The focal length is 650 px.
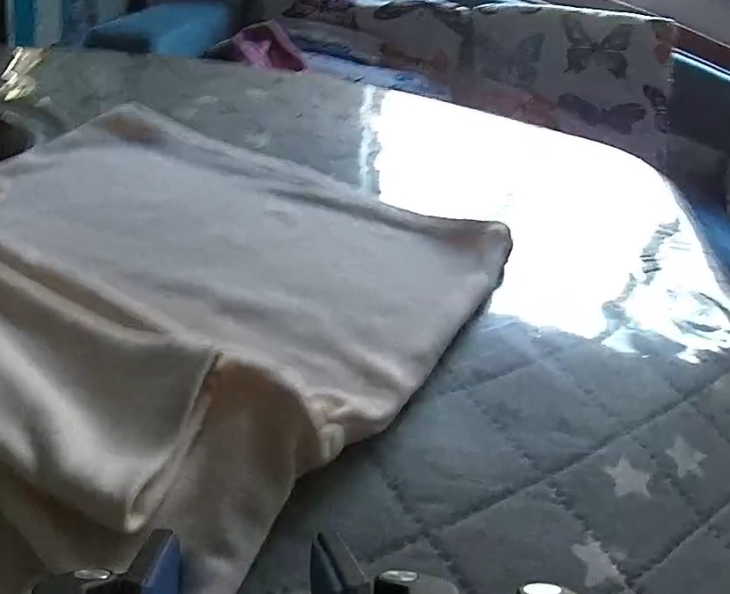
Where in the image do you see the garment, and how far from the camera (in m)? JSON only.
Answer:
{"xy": [156, 273], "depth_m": 0.288}

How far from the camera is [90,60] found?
0.636 m

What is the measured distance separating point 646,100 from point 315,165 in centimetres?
168.3

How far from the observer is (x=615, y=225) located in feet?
1.534

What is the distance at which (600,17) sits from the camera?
1723 millimetres

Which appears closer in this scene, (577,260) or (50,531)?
(50,531)

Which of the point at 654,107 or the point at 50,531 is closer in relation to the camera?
the point at 50,531

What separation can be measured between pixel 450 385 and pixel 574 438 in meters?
0.057

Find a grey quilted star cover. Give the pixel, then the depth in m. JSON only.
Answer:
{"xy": [598, 484], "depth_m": 0.236}

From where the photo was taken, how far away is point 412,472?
0.731ft

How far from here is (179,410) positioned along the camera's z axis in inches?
7.53

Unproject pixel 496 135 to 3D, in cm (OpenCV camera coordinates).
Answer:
(12.5, -15.1, 59.3)

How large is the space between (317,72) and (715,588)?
5.281 feet

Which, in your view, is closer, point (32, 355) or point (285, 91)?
point (32, 355)

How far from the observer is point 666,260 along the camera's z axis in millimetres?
436

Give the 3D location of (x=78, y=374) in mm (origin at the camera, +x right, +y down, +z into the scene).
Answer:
(-95, 25, 203)

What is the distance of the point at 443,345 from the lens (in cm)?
28.3

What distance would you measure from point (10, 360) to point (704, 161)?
84.62 inches

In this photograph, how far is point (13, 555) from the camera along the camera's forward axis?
0.144 metres
